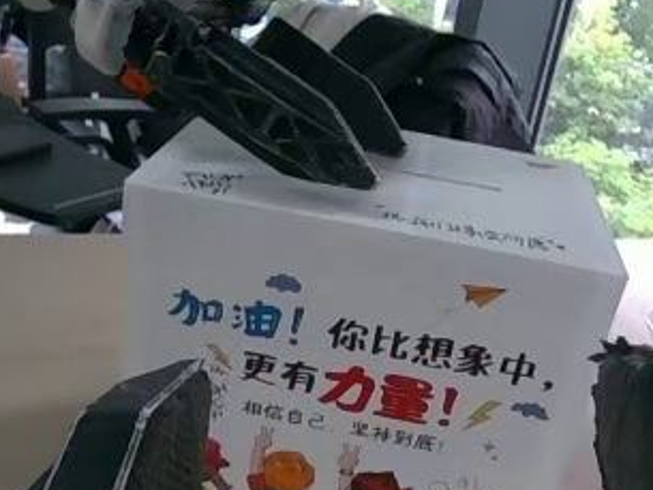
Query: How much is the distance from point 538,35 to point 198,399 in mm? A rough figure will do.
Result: Approximately 1076 millimeters
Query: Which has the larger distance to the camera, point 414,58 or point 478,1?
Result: Point 478,1
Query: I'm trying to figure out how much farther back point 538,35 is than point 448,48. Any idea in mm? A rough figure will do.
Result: Approximately 216 millimeters
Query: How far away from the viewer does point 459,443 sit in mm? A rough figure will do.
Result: Approximately 289 millimeters
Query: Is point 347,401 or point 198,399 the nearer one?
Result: Point 198,399
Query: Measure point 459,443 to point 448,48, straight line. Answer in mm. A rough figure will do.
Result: Approximately 656 millimeters
